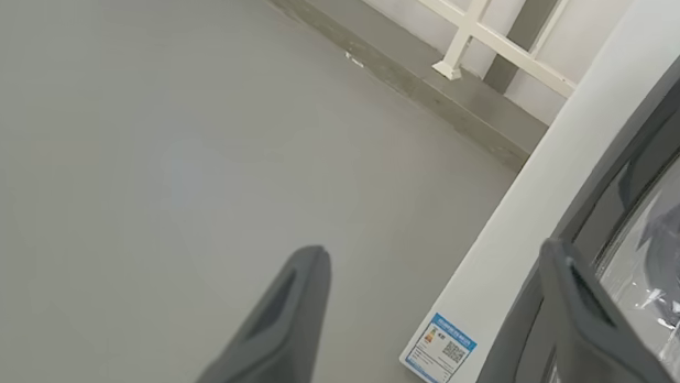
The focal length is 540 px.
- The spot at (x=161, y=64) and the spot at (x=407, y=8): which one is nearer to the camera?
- The spot at (x=161, y=64).
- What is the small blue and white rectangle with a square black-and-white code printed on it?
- It is a sticker label.
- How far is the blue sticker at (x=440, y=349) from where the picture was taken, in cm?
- Roughly 66.7 cm.
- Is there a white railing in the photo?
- Yes, part of a white railing is visible at the top.
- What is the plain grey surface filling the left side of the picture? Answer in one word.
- Floor
